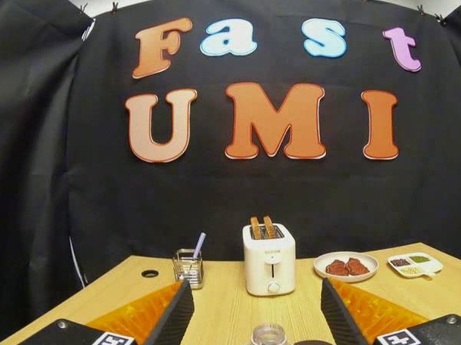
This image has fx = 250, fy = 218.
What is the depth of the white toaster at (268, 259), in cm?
55.8
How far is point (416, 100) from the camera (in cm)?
84.1
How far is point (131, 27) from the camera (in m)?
0.821
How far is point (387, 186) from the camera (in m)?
0.843
